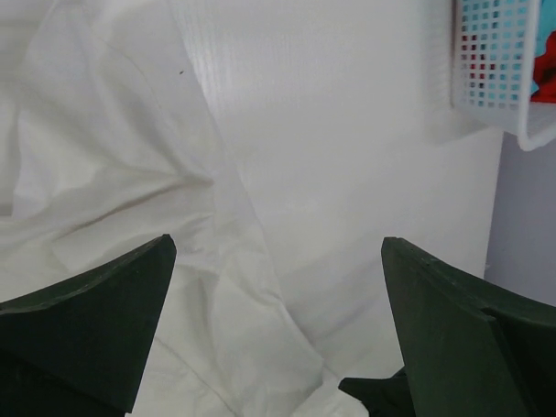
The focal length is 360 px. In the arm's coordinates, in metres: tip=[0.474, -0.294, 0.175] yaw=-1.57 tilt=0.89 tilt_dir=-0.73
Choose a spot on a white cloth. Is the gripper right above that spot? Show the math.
White cloth: at (114, 159)
Where the gripper would land: (158, 188)
Offset right in the picture ~ -0.027 m
Offset up in the picture ~ 0.023 m
Picture right, in the arm's axes = (cos(yaw), sin(yaw)) = (cos(-1.57), sin(-1.57)) = (0.001, -1.000)
Picture up, in the arm's axes = (-sin(yaw), cos(yaw)) = (1.000, 0.001)
Move = offset right * picture right + offset up * picture up = -0.027 * (0.001, -1.000) + 0.023 * (1.000, 0.001) = (0.023, 0.027) m
Goal = tip + move = (0.474, -0.294) + (0.023, 0.027) = (0.497, -0.267) m
Length of the move = sqrt(0.023**2 + 0.027**2) = 0.035 m
Lined up (within 0.02 m)? 0.035 >= 0.02, so no
